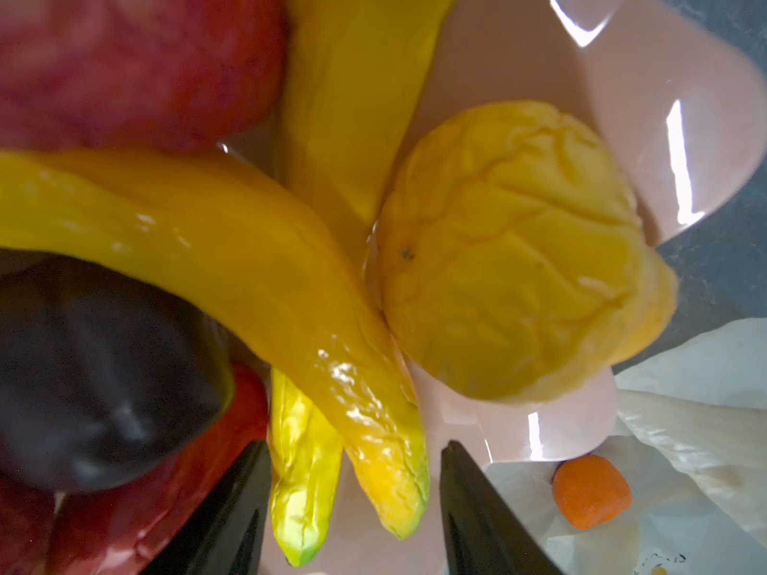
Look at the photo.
> Is the dish seen at (681,125) to the left of the fingers?
a. No
b. Yes
a
> For alignment with the gripper, which side of the frame should the wrinkled yellow-orange pear be shifted toward?
a. right
b. left
b
> Which is it for the wrinkled yellow-orange pear to reach the small round orange fruit seen at (591,490): farther from the camera, or closer to it?
a. closer
b. farther
b
